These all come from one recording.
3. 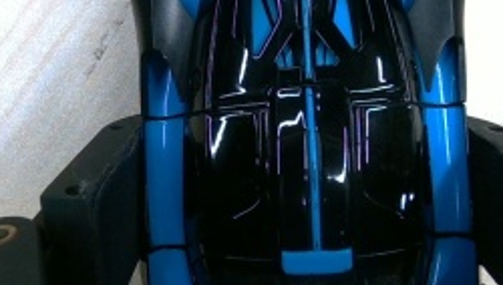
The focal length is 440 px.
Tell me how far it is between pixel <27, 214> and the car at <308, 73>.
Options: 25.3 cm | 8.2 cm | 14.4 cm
8.2 cm
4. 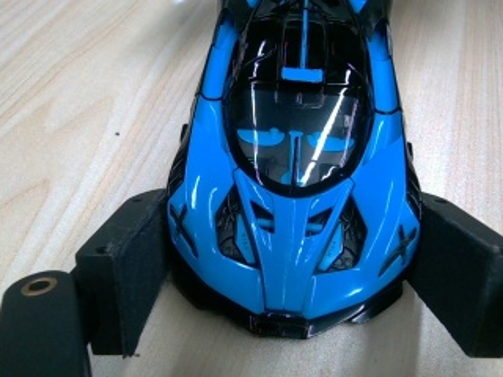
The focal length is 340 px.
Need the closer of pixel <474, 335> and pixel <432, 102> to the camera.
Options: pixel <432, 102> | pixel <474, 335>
pixel <474, 335>
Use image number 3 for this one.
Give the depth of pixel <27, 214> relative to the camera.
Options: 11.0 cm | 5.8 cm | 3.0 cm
11.0 cm
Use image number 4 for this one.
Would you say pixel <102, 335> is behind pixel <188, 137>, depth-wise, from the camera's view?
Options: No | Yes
No
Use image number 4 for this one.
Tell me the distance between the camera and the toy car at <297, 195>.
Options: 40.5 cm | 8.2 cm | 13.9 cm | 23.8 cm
8.2 cm
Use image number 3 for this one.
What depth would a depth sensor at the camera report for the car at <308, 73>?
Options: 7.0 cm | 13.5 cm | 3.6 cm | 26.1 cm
7.0 cm
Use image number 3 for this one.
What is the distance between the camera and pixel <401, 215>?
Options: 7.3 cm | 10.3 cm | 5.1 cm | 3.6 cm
7.3 cm
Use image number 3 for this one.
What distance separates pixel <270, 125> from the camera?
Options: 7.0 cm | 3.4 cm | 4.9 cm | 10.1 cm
7.0 cm
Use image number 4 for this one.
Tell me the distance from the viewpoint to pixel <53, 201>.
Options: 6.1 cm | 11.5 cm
11.5 cm
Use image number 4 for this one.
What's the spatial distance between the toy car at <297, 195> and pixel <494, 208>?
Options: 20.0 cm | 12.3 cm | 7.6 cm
7.6 cm
